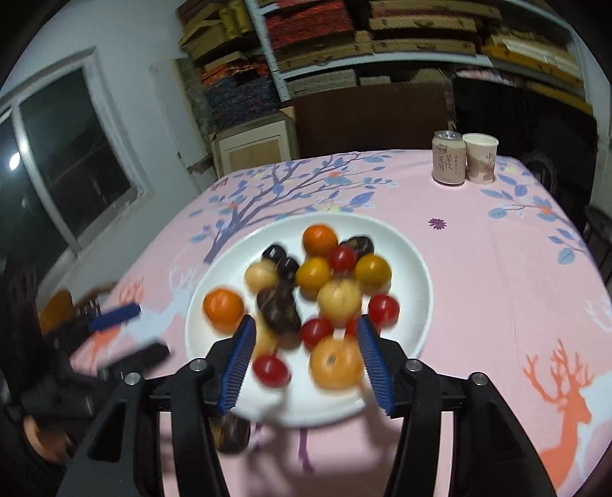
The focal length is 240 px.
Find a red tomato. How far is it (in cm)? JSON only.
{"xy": [383, 307], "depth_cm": 19.0}
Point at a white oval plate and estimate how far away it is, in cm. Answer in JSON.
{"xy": [300, 404], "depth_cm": 16.3}
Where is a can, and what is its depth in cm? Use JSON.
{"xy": [447, 143], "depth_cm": 31.0}
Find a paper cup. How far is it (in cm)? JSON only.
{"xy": [481, 147], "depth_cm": 28.6}
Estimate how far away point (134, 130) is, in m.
0.95
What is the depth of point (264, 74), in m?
1.14
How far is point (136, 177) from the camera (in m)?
1.10
